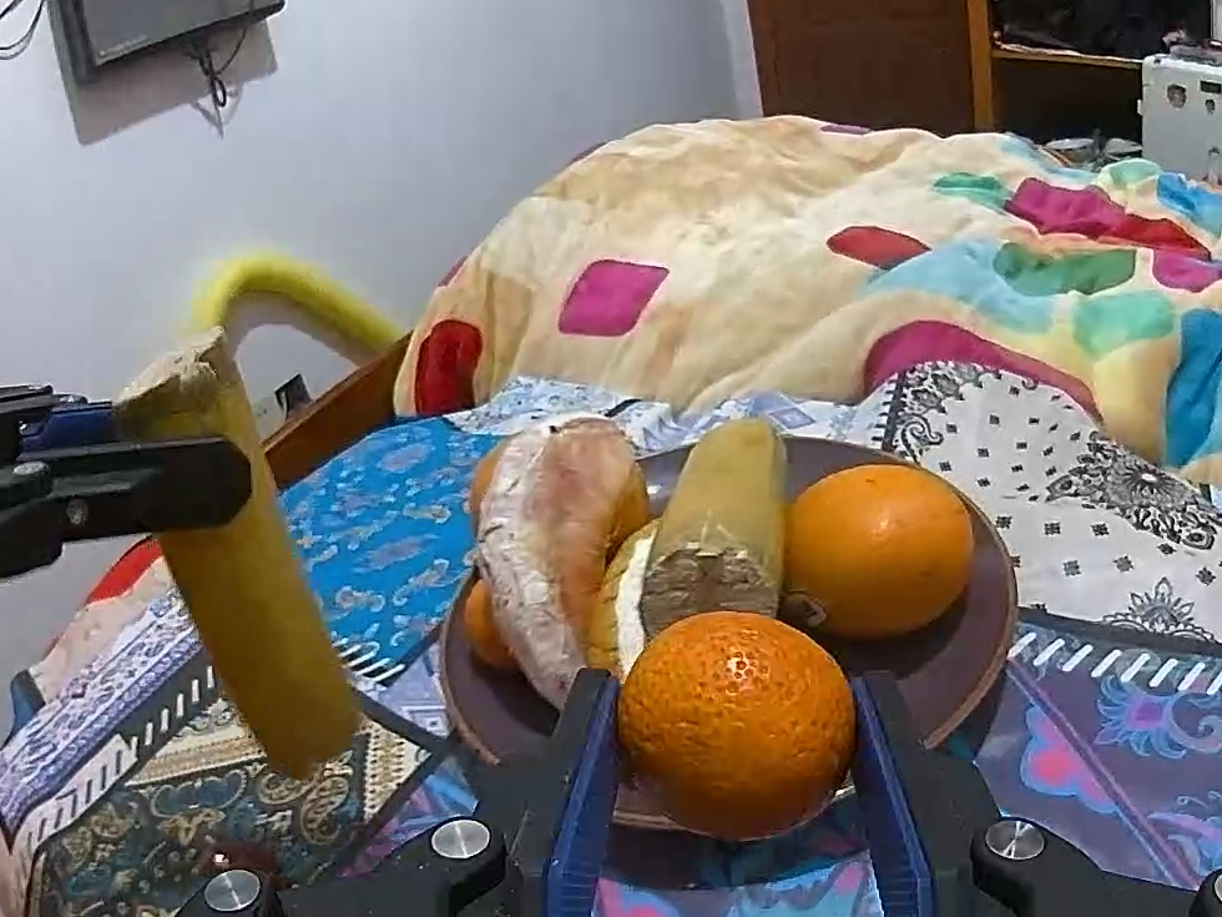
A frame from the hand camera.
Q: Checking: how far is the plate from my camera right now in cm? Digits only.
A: 22.3
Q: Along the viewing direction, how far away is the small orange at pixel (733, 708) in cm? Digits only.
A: 10.3
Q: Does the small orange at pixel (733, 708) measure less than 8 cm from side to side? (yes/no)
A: Yes.
